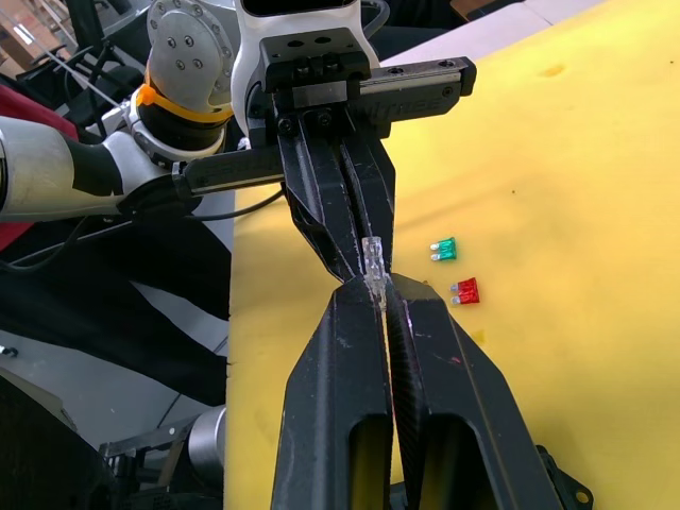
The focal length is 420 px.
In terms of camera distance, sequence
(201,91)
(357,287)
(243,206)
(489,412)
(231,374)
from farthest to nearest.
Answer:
1. (243,206)
2. (231,374)
3. (201,91)
4. (357,287)
5. (489,412)

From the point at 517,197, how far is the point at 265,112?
240 millimetres

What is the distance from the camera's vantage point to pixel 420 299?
7.7 cm

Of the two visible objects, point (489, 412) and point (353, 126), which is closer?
point (489, 412)

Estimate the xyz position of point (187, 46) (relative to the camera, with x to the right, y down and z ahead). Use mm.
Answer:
(-81, -111, 220)

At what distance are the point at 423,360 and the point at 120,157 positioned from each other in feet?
1.008

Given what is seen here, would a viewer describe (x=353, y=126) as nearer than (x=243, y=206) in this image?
Yes

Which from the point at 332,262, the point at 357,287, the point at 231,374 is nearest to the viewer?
the point at 357,287

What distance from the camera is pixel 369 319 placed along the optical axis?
72 mm

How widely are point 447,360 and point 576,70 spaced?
45.5 centimetres

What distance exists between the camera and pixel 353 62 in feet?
0.464

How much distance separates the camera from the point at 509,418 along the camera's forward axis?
0.060 metres

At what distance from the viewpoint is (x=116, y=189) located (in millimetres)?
303

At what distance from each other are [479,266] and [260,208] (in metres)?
0.244

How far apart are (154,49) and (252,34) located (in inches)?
4.19

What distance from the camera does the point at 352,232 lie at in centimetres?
11.3

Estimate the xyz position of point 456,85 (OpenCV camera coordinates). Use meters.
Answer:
(0.044, -0.063, 0.156)

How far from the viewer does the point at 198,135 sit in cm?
28.2

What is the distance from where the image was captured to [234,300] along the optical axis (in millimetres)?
381

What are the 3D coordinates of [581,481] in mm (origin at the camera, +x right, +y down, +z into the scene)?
(118, 111, 202)

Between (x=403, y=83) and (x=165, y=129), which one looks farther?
(x=165, y=129)

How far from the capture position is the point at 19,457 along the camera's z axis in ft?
0.747

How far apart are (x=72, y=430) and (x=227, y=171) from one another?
0.792 ft
